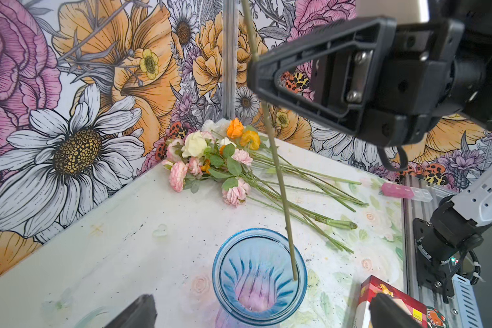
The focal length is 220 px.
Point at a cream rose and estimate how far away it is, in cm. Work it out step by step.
Pixel: (196, 144)
Opposite edges: (194, 132), (194, 156)
Apparent span = 156 - 132 = 24 px
Real span ≈ 6.3 cm
Depth = focal length × real span / apparent span = 220 × 6.3 / 24 = 57.8 cm
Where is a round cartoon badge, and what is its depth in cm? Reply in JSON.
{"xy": [436, 321], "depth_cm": 43.3}
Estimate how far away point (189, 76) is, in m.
0.70
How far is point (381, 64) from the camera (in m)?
0.14
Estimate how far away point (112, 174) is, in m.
0.57
